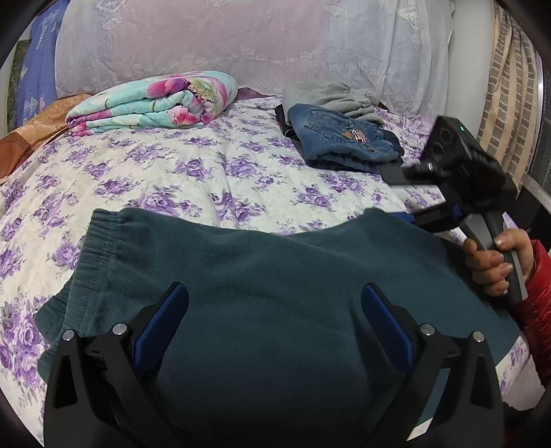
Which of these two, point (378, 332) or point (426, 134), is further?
point (426, 134)

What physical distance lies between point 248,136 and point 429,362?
0.42 metres

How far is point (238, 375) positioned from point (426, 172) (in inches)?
6.98

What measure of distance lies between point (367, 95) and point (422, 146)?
30.8cm

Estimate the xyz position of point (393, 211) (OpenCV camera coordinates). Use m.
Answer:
(0.164, -0.021, 0.255)

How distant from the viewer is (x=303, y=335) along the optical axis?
0.10 meters

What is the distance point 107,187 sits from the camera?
181mm

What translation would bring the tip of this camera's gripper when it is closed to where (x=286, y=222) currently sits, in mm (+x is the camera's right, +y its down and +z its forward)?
(12, -38, 74)

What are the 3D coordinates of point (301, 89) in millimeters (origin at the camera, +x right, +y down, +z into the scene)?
(76, -370, 481)

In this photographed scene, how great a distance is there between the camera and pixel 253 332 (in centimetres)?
9.4

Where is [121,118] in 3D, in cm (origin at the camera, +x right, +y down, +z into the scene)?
(-34.7, -24.8, 34.3)

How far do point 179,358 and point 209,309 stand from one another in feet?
0.10

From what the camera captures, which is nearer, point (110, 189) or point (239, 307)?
point (239, 307)

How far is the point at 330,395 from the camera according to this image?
0.244ft

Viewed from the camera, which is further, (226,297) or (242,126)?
(242,126)

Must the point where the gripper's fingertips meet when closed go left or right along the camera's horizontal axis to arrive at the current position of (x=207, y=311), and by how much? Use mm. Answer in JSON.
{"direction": "left", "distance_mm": 33}

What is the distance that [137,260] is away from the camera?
0.09 meters

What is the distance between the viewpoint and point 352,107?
429 mm

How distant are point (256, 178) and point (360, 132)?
263 mm

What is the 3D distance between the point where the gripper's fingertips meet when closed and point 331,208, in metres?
0.14

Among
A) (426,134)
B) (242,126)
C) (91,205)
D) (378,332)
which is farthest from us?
(426,134)

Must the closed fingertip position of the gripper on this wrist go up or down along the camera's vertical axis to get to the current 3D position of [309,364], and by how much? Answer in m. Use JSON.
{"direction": "down", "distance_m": 0.032}

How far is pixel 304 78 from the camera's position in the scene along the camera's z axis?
2.176 ft

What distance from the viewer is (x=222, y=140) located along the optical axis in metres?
0.34

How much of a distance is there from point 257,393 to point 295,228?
0.15 meters

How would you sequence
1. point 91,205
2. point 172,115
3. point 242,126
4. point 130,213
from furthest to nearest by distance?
point 242,126 > point 172,115 > point 91,205 > point 130,213

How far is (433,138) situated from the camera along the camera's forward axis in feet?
0.62
